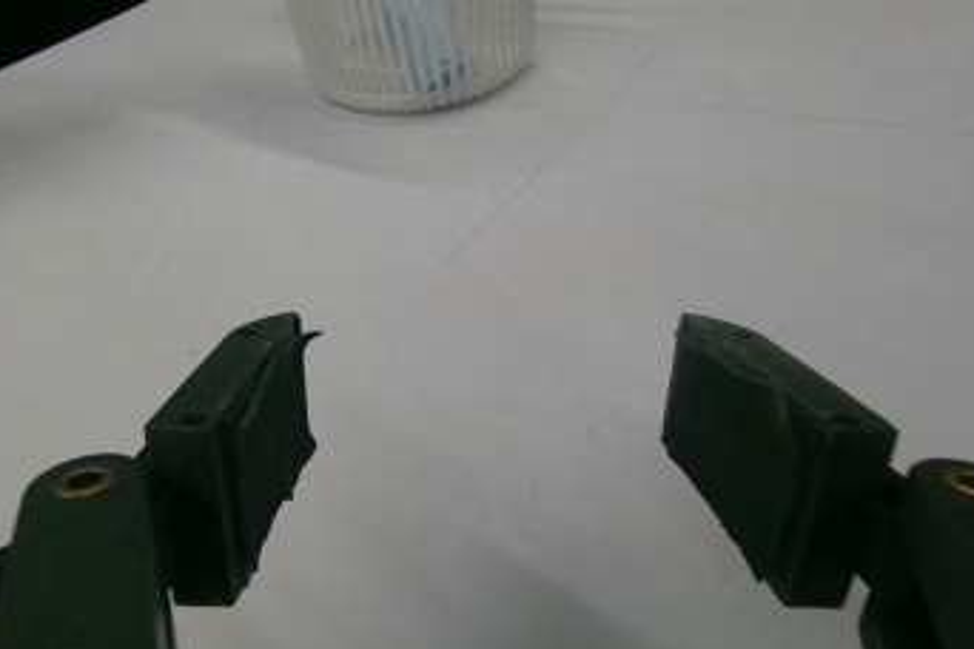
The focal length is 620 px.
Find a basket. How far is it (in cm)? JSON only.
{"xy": [411, 49], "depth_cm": 27.6}
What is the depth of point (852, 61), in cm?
26.8
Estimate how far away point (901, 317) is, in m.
0.17
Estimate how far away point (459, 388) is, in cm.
17.6
